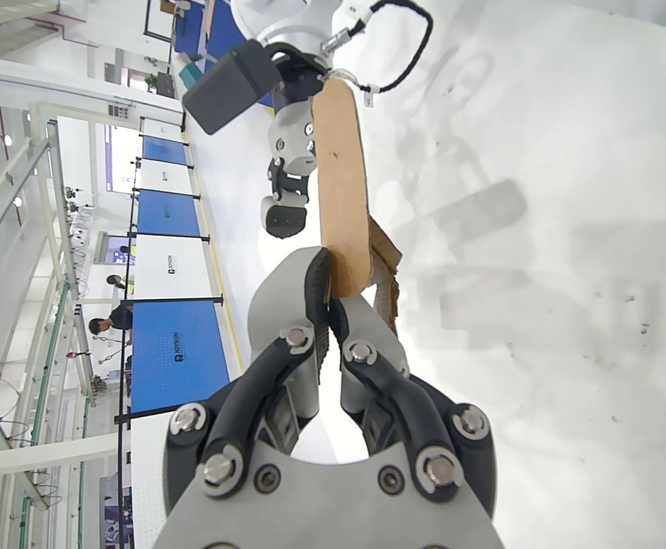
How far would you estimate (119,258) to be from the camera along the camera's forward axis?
577.6 centimetres

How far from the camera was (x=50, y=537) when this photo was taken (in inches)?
162.97

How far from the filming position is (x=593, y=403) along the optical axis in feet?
0.663

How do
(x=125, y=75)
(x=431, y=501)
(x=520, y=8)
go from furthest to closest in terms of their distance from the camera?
(x=125, y=75)
(x=520, y=8)
(x=431, y=501)

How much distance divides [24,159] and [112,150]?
1.483m

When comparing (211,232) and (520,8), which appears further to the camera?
(211,232)

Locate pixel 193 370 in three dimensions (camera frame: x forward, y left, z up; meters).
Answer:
(2.890, 1.415, -0.971)

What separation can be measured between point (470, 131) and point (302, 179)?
6.98 inches

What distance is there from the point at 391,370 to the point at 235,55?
197 mm

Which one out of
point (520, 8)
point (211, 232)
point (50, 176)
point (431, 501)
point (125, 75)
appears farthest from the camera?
point (125, 75)

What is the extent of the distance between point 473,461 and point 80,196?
7.736m

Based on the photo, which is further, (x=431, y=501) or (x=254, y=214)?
(x=254, y=214)

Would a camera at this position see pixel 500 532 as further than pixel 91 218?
No

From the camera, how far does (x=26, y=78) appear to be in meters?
4.338

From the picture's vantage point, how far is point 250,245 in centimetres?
282.7

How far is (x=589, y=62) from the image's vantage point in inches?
8.00

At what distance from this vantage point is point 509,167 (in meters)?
0.255

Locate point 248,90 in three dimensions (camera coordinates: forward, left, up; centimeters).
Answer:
(17.9, 5.3, 11.5)

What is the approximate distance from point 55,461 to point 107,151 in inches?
226.17

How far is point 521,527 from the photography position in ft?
0.773

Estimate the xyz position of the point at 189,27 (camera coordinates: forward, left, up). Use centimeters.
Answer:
(204.5, 106.2, 183.1)

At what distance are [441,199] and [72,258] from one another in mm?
7508

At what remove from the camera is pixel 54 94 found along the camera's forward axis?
4.724 m
